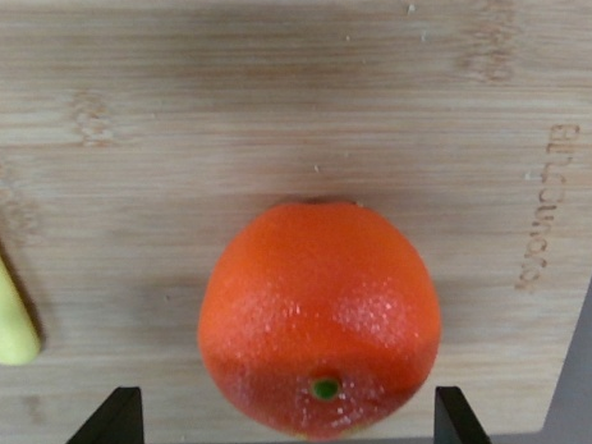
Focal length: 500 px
Q1. Check whether the camera can see an orange.
A1. yes

Q2. Could you estimate how far the spot at (389, 114) is from the camera?
A2. 154 mm

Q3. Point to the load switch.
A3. not in view

Q4. What depth would a depth sensor at the camera report for the spot at (460, 99)?
A4. 152 mm

